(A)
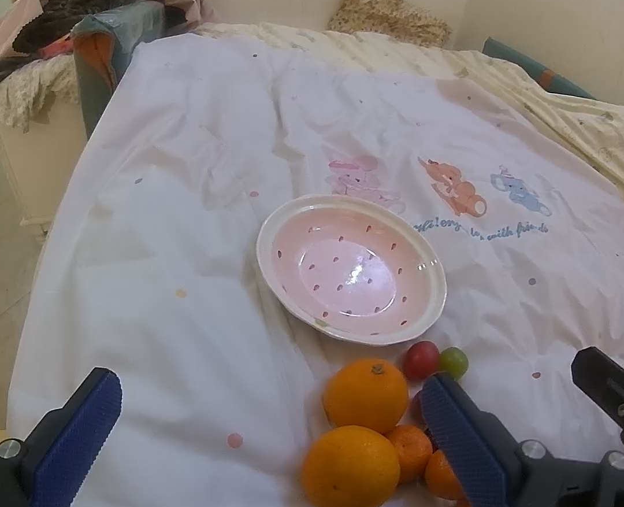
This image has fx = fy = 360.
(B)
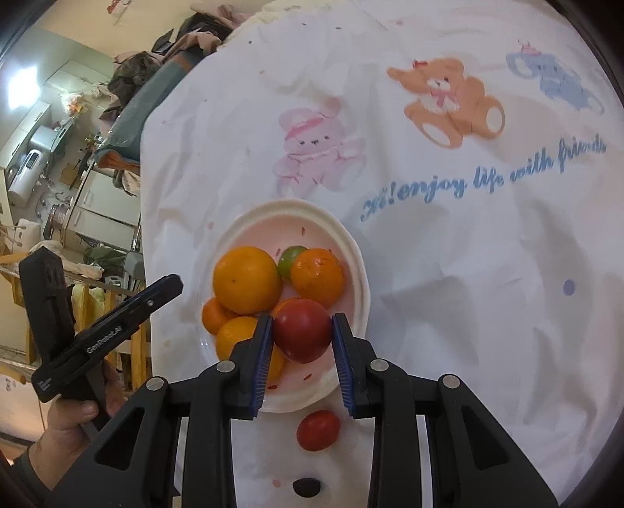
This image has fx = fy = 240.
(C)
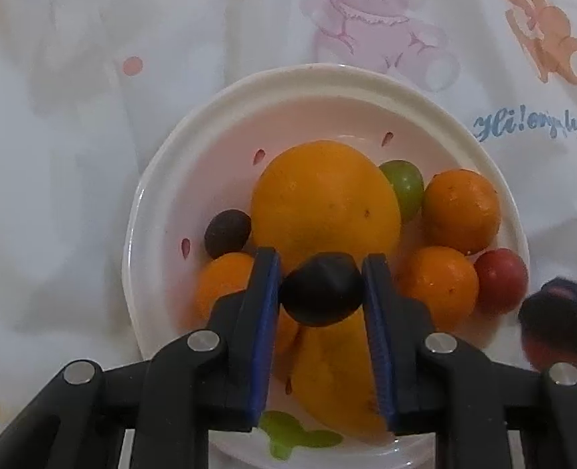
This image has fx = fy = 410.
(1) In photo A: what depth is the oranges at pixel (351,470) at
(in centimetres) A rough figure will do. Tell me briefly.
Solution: About 18 centimeters.
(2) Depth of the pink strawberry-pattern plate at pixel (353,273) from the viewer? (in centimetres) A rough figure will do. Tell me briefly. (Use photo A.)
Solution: 37 centimeters or so.
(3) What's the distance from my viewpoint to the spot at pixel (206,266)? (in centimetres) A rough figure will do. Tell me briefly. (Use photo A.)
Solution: 31 centimeters or so.
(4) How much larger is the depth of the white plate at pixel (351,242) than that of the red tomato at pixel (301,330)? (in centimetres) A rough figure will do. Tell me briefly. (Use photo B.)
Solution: 7 centimeters farther.
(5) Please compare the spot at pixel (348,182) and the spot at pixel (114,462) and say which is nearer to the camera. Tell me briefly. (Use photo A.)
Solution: That's the spot at pixel (114,462).
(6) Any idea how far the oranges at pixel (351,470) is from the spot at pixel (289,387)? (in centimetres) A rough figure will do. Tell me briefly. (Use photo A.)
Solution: Close to 9 centimeters.
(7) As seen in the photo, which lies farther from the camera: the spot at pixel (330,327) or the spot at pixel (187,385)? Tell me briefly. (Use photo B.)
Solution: It's the spot at pixel (330,327).
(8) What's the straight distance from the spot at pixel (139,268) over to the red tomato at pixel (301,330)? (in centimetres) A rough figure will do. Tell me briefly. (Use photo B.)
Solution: They're about 193 centimeters apart.
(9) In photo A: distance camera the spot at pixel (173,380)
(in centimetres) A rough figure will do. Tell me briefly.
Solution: 22 centimeters.
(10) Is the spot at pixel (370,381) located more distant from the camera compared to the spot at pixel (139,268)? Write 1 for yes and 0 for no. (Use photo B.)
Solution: 0
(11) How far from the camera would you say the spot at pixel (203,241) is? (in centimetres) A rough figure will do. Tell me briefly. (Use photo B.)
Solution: Close to 30 centimeters.
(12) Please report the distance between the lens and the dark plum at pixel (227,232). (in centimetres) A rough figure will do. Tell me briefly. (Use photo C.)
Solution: Close to 17 centimeters.
